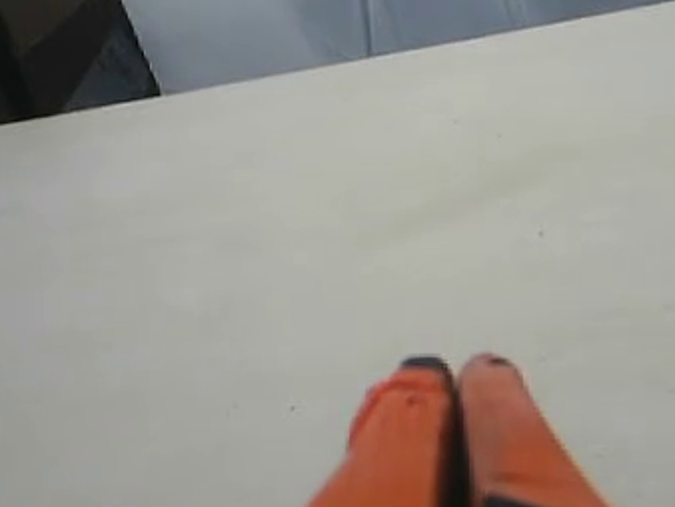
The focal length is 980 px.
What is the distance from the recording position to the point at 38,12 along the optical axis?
94.8cm

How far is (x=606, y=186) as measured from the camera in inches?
19.24

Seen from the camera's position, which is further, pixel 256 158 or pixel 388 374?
pixel 256 158

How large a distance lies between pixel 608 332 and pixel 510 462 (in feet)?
1.073

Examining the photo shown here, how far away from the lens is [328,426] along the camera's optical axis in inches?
16.10

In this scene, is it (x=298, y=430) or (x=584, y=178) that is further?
(x=584, y=178)

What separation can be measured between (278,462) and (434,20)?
0.513 metres

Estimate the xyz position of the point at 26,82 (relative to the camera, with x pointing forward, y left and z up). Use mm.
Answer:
(901, 272, 152)

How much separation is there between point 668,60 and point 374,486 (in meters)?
0.552

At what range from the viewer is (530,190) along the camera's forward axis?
0.505m

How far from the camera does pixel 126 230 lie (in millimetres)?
591

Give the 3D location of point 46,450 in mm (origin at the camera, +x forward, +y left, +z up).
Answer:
(449, 122, -83)

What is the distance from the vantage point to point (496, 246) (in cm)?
47.4

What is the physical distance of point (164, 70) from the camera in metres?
0.858

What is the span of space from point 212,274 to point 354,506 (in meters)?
0.447

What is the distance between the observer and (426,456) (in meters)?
0.093

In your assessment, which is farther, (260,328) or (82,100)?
(82,100)

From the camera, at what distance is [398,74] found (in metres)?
0.673

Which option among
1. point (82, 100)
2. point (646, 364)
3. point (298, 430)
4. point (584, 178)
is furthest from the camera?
point (82, 100)

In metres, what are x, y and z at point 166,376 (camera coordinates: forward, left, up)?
(0.467, 0.076, -0.055)

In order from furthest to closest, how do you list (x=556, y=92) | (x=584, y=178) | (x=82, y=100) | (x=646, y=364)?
(x=82, y=100)
(x=556, y=92)
(x=584, y=178)
(x=646, y=364)

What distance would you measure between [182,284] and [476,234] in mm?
155

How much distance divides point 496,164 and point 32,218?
29.3 centimetres
